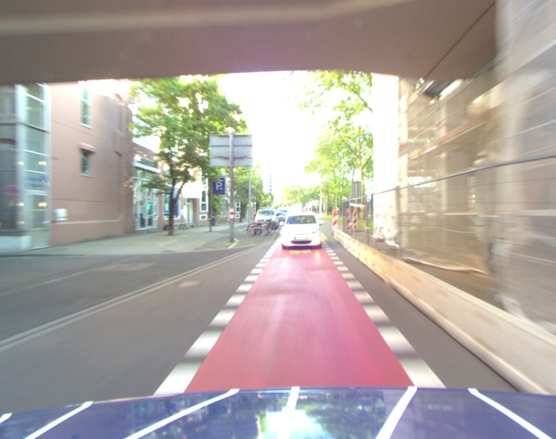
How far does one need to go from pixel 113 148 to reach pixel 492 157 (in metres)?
20.1

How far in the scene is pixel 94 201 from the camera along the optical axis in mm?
18959

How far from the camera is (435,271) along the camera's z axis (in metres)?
8.44

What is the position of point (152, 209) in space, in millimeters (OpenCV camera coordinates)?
(-9350, -781, 26526)

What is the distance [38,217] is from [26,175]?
3.92 meters

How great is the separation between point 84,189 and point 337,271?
1484 cm

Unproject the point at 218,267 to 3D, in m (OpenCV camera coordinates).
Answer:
(-1.80, 1.47, 10.72)

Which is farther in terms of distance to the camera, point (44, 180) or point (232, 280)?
point (44, 180)

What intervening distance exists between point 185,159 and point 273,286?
51.7 ft

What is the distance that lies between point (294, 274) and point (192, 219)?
91.2 ft

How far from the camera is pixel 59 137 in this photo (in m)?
16.3

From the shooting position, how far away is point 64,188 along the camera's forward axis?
1664 cm

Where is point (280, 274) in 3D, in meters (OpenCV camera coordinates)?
(0.11, 1.45, 9.27)

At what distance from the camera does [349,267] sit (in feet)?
31.6

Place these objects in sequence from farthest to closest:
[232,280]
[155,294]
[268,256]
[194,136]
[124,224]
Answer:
[124,224] → [194,136] → [268,256] → [232,280] → [155,294]

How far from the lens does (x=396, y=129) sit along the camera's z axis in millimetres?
9818

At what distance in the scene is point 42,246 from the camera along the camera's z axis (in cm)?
1529

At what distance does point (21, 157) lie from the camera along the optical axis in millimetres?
14149

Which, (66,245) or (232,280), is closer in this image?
(232,280)

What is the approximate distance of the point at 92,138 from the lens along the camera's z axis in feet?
61.6

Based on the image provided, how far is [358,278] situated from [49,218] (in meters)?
14.1

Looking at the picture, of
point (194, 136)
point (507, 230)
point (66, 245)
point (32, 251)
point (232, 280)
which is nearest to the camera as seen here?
point (507, 230)

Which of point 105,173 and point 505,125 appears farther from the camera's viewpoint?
point 105,173
